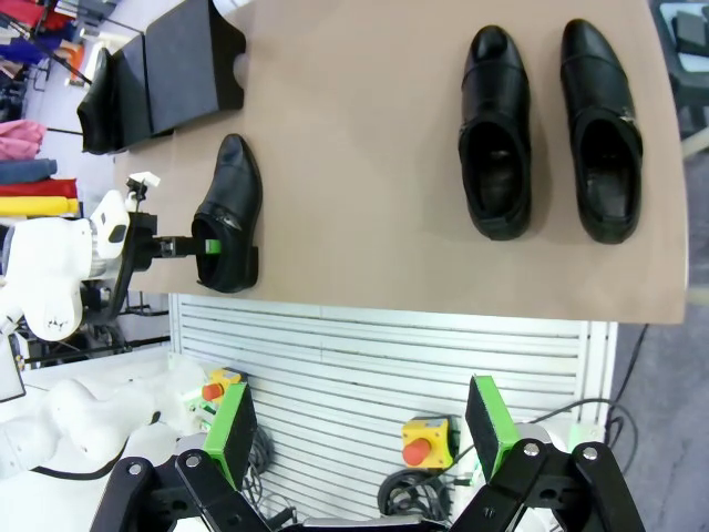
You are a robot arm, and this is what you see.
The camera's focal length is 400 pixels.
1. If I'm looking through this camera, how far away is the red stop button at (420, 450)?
It's 58.7cm away.
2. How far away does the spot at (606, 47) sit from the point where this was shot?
Around 34.8cm.
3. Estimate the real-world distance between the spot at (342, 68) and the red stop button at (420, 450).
Around 60.6cm.
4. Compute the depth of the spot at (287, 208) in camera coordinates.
I'd say 63.4cm.
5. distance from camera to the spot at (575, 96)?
Close to 35.7cm.
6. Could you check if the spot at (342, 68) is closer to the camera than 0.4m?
No.
